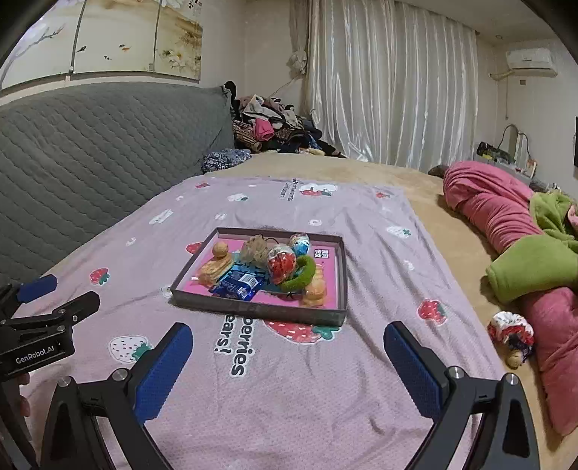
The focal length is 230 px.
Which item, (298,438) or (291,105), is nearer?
(298,438)

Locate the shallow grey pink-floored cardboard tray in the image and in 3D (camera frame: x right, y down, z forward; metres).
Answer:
(254, 308), at (-0.055, 0.116, 0.351)

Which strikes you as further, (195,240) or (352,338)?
(195,240)

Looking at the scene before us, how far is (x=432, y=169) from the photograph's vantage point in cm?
154.2

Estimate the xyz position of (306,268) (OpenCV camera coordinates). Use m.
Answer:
(0.030, 0.057, 0.391)

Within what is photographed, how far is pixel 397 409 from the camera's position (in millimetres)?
197

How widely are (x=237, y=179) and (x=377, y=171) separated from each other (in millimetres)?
832

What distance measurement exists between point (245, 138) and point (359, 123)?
4.389 ft

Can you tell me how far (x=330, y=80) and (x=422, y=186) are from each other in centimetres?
179.7

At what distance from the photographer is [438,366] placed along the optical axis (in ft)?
0.210

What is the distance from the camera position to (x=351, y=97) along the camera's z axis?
216.9cm

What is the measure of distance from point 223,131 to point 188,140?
18.12 inches

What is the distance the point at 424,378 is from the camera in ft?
0.208

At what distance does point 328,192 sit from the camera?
0.850 m

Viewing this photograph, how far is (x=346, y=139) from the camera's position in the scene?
235.1 centimetres

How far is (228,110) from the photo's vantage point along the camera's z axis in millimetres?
1644

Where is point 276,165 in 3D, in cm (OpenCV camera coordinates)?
(-7.2, -41.7, 134.4)

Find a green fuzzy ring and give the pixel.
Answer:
(305, 274)

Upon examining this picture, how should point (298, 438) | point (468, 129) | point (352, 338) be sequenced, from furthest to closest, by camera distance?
1. point (468, 129)
2. point (352, 338)
3. point (298, 438)
